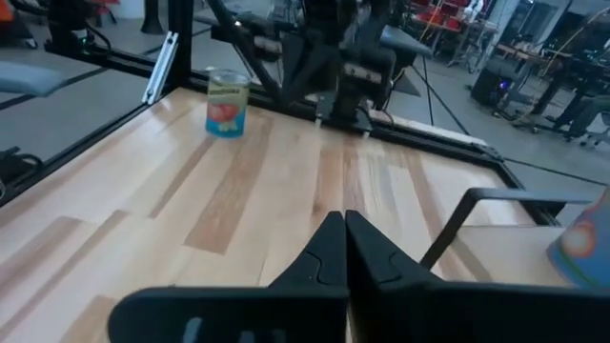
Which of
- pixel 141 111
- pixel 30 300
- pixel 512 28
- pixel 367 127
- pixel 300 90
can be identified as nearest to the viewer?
pixel 30 300

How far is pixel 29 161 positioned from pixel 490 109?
4861mm

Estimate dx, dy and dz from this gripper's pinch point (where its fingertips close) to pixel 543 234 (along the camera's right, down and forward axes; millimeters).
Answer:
(166, 26, 123)

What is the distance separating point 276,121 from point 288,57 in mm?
283

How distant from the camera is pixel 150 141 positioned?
474mm

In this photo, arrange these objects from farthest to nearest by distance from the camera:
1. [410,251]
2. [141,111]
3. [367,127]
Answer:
[367,127] > [141,111] > [410,251]

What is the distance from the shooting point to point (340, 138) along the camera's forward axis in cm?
63.3

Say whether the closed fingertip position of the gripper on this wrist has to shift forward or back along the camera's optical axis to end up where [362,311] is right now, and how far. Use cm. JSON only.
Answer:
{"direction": "back", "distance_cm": 3.1}

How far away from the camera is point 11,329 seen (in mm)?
230

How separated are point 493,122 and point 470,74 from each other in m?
1.128

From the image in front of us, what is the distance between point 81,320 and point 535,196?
1.149ft

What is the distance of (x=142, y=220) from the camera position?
0.343 m

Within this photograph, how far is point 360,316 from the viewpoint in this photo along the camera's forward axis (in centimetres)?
8.0

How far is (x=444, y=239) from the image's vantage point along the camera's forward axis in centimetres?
21.8

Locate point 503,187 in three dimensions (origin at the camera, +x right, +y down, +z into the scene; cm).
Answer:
(39.2, 2.4, 62.5)

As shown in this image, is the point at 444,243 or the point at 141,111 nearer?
the point at 444,243

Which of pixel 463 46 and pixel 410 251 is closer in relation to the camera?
pixel 410 251

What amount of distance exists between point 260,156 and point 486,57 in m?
4.984

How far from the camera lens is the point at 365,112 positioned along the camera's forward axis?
68.7 centimetres

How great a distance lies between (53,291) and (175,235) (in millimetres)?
109

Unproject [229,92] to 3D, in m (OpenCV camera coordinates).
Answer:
(-0.128, -0.131, 0.493)

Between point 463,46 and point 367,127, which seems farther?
point 463,46

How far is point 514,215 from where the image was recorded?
0.536 meters

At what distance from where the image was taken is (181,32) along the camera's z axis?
60.9 centimetres

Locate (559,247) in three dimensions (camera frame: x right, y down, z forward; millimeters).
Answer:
(167, 48, 206)

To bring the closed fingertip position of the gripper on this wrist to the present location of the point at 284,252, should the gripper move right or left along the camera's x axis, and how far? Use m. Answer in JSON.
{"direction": "left", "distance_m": 0.040}

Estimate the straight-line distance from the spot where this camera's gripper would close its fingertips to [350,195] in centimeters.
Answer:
37.1
